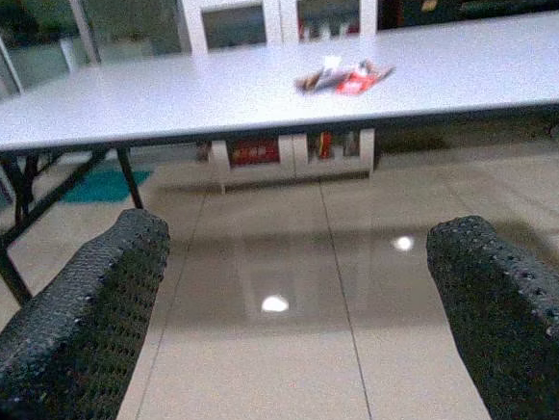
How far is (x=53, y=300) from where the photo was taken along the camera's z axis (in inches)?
2.52

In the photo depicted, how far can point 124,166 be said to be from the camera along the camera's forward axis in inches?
47.93

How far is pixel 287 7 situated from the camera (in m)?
1.33

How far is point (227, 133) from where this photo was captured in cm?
57.1

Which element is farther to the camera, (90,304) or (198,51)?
(198,51)

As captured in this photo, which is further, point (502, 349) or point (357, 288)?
point (357, 288)

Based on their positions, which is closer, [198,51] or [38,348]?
[38,348]

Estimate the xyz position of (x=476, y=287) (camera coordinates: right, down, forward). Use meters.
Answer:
(0.040, 0.016, 0.080)

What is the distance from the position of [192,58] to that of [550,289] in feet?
3.60

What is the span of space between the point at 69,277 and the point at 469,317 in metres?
0.08

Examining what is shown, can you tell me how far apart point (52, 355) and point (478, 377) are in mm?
82

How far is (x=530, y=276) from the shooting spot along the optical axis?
68 millimetres

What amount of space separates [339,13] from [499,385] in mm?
1490

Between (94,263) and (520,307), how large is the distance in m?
0.08

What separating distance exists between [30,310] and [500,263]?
0.273 feet

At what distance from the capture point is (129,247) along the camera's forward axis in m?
0.08

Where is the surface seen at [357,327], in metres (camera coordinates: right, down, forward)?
(0.204, 0.307, 1.037)

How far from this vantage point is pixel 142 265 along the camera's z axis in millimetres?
85

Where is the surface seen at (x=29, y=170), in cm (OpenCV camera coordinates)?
(-51.9, -8.1, 79.4)

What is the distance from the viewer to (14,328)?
61 mm

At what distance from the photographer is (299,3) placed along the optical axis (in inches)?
53.24
